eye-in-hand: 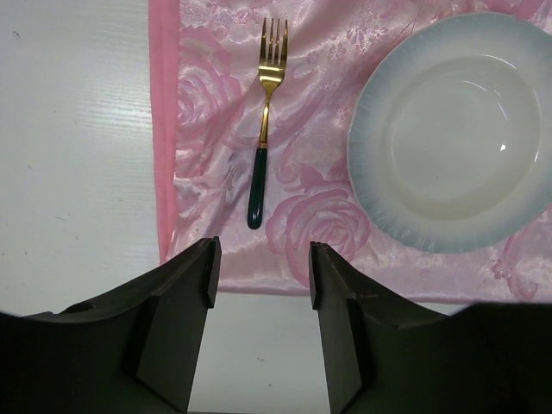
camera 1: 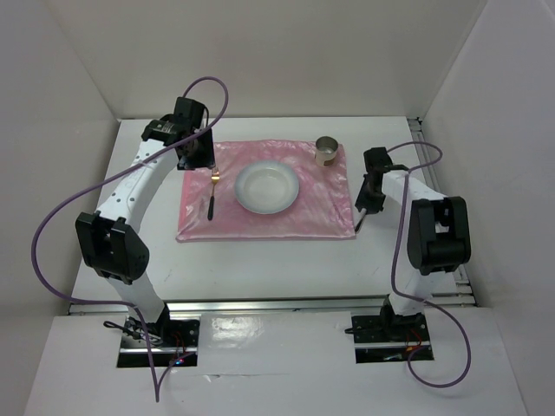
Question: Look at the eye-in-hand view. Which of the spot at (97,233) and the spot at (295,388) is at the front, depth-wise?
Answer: The spot at (97,233)

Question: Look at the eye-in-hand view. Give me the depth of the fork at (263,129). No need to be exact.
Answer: Approx. 313 millimeters

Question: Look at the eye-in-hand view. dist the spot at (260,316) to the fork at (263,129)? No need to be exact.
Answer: Approx. 207 millimeters

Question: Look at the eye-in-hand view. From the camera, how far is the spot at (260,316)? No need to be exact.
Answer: Approx. 382 millimeters

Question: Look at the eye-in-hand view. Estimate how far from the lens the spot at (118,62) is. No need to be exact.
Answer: Approx. 301 millimeters

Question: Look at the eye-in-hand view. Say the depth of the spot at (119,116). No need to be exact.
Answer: Approx. 315 millimeters

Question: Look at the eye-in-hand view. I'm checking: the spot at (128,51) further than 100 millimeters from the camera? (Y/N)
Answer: Y

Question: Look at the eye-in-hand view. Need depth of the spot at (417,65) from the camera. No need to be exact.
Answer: Approx. 281 millimeters

